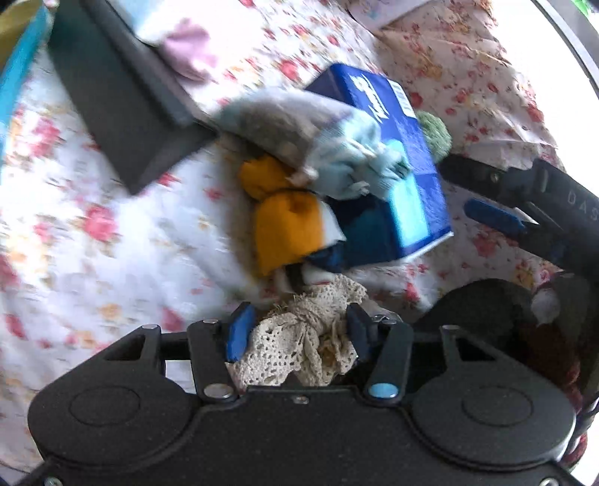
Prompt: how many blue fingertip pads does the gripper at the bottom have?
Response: two

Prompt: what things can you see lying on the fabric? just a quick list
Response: beige lace cloth, yellow bundle, grey and light blue bundle, blue pack, green knobbly thing, black box-like object, pink cloth

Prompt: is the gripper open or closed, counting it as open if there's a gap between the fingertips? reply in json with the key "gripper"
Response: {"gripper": "open"}

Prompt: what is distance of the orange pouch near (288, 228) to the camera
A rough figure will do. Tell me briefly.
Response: 15 cm from the camera.

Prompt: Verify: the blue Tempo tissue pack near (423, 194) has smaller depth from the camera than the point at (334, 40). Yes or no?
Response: yes

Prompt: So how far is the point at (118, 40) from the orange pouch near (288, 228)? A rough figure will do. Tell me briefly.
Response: Around 14 cm, point to point.

